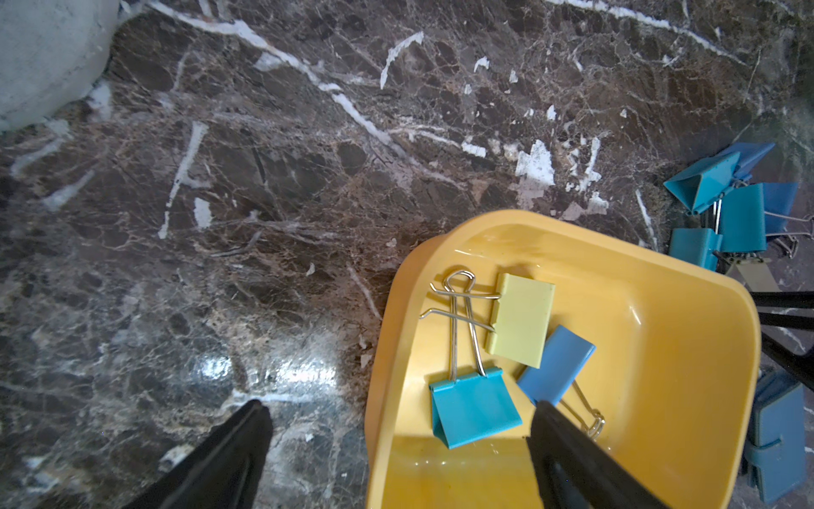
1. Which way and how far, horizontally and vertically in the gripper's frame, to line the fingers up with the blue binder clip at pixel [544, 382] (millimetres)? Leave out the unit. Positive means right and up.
+94, -67
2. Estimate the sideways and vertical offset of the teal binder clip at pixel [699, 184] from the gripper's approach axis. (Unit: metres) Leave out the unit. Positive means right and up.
+0.232, +0.033
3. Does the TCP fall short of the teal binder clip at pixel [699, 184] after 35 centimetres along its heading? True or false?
False.
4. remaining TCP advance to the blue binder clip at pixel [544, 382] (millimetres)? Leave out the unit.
68
